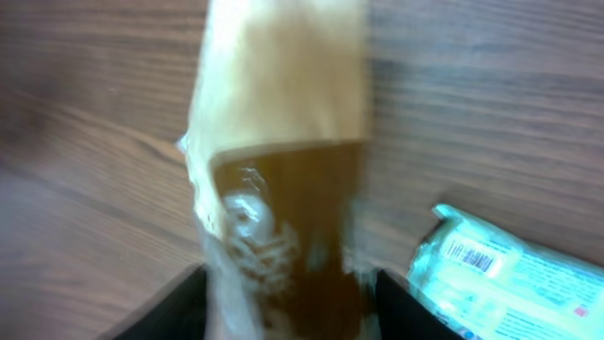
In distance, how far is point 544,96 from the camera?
166mm

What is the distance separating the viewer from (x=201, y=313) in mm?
89

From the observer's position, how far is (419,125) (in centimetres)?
18.6

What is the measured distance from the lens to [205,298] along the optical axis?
0.302 feet

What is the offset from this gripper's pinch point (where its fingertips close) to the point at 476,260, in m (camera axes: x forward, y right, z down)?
(0.072, 0.098, 0.016)

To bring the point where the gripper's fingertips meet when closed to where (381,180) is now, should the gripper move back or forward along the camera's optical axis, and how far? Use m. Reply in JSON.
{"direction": "forward", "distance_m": 0.104}

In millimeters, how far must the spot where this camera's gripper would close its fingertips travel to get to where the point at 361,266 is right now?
133

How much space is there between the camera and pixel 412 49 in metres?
0.178

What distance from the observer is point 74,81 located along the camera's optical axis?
0.245 meters

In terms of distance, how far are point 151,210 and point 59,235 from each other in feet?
0.376

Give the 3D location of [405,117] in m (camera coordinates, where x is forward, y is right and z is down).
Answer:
(0.187, 0.065, -0.031)

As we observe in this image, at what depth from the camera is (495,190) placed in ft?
0.598

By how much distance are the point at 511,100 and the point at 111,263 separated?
13.23 inches

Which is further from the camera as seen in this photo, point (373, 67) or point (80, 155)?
point (80, 155)

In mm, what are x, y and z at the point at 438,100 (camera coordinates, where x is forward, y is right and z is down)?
(180, 82, -40)

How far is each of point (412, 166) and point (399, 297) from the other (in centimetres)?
13.1

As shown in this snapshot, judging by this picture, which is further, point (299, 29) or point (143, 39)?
point (143, 39)

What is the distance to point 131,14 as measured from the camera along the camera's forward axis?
0.219 meters

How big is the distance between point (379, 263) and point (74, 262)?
285mm

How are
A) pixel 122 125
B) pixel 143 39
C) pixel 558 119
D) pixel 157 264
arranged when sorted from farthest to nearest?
1. pixel 157 264
2. pixel 122 125
3. pixel 143 39
4. pixel 558 119

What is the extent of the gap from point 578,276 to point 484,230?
51mm

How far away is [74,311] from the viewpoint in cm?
30.8

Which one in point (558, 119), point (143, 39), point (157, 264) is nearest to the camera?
point (558, 119)

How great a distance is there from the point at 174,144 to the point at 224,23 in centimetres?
9.6

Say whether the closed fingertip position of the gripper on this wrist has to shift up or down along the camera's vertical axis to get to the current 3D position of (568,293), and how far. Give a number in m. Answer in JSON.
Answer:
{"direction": "down", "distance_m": 0.031}

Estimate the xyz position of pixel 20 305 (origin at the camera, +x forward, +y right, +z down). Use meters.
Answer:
(0.329, -0.302, 0.148)

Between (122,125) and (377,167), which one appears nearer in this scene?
(377,167)
